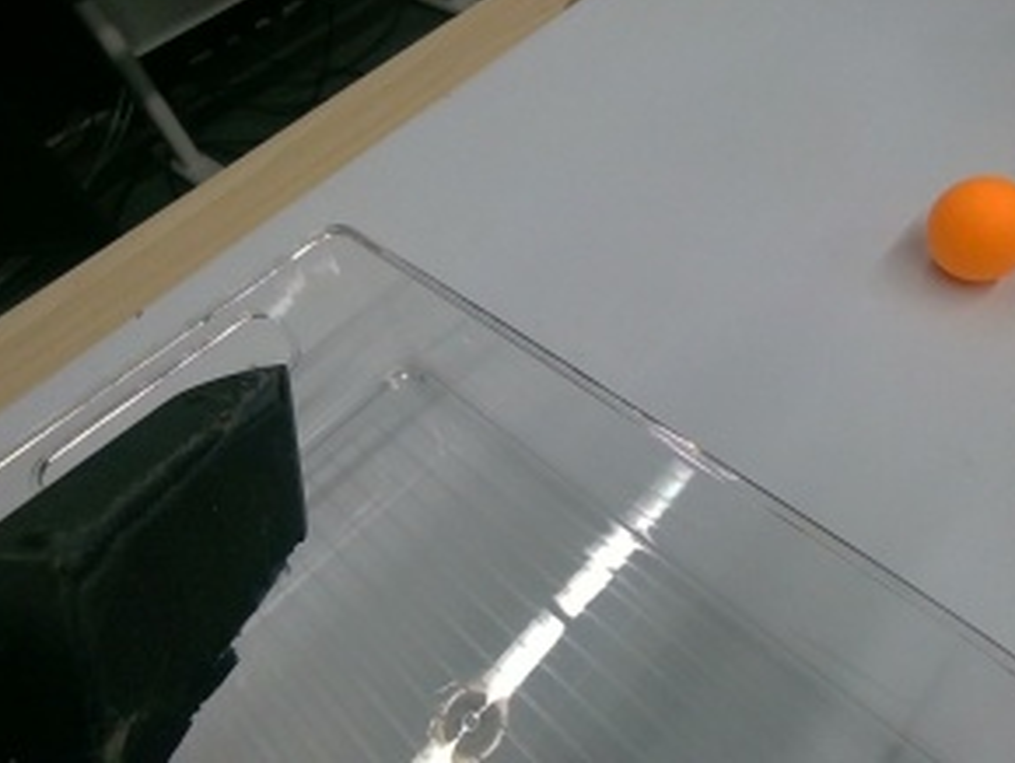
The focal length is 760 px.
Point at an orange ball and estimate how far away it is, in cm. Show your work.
Pixel: (985, 211)
Edges: (983, 176), (983, 281)
Apparent size = 281 - 176 = 105 px
Physical size ≈ 4.0 cm
Depth = focal length * physical size / apparent size = 760 * 4.0 / 105 = 29.0 cm
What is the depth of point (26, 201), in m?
1.204
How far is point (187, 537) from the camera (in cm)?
6.6
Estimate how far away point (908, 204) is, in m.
0.340
